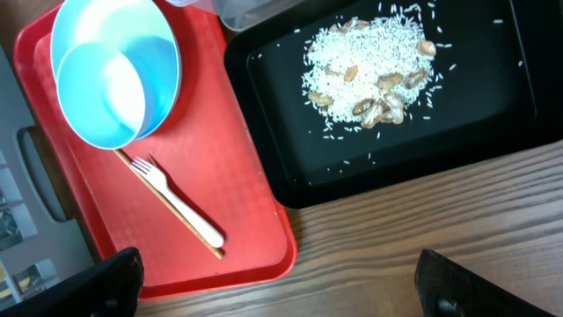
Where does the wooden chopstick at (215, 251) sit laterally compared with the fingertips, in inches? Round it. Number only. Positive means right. -3
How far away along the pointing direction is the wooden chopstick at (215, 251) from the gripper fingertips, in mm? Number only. 220
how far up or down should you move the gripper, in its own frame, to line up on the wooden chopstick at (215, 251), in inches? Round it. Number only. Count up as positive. -8
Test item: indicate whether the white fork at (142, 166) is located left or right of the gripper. left
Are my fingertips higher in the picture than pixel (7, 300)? yes
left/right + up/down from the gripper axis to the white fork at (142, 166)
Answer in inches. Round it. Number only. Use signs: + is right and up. (-7, -4)
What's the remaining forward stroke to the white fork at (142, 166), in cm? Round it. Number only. 27
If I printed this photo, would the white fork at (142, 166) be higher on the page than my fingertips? yes
